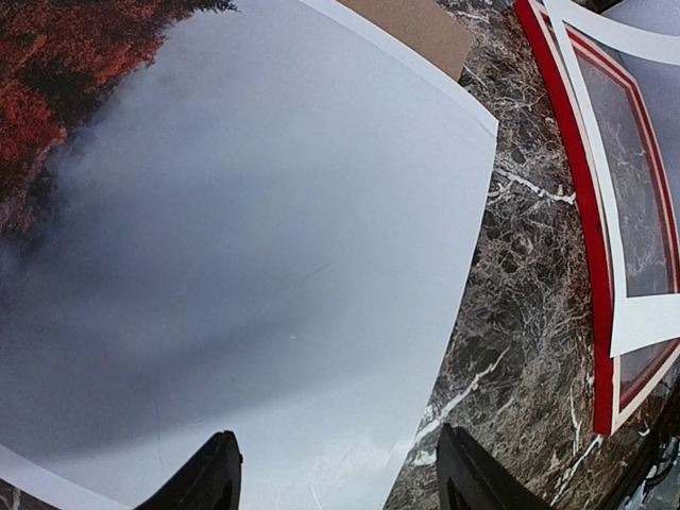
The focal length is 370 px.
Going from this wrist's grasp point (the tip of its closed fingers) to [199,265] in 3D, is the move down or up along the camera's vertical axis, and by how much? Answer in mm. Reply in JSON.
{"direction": "up", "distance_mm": 50}

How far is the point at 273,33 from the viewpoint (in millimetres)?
165

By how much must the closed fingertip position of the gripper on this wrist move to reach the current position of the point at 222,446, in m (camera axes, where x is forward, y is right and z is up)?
(-0.008, -0.031, 0.003)

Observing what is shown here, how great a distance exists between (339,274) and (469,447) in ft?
0.323

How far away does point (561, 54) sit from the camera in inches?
11.07

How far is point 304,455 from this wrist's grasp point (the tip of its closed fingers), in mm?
65

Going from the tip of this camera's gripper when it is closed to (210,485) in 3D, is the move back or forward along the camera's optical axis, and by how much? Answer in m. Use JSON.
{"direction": "back", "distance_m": 0.019}

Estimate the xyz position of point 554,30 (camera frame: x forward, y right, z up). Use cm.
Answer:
(29.0, 24.1, 24.3)

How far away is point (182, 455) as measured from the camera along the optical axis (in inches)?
4.92

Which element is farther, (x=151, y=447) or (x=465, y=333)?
(x=465, y=333)

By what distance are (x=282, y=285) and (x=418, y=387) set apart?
86mm

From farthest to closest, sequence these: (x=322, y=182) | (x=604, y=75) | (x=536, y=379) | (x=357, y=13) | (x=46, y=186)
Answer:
(x=604, y=75) → (x=536, y=379) → (x=357, y=13) → (x=322, y=182) → (x=46, y=186)

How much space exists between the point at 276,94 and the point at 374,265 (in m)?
0.094

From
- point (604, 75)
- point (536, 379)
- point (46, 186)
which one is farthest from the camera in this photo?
point (604, 75)

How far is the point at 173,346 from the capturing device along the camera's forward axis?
0.130 m

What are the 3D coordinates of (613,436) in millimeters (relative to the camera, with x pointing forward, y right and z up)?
(269, 296, -188)

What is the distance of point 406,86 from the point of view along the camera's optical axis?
194mm

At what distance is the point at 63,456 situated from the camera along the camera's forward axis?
0.340ft

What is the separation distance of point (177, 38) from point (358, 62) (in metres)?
0.097

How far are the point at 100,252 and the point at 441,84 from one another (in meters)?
0.209

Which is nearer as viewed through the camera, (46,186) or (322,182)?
(46,186)

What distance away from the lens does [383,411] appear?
16.3cm

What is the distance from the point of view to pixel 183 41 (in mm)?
145

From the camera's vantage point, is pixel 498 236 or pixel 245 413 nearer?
pixel 245 413

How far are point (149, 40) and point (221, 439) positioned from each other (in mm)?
170

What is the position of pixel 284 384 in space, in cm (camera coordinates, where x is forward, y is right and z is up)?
(14.6, -2.0, -5.4)

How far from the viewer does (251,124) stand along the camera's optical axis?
0.506ft
